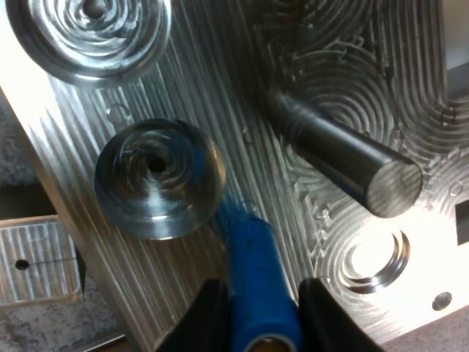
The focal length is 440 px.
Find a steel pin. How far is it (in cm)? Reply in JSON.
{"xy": [344, 158], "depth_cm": 12.4}
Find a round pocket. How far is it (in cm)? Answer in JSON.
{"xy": [158, 176], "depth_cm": 14.6}
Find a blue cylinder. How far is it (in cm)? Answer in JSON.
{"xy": [252, 257], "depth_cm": 11.7}
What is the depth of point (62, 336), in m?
0.219
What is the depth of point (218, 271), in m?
0.159
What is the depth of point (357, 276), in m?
0.181
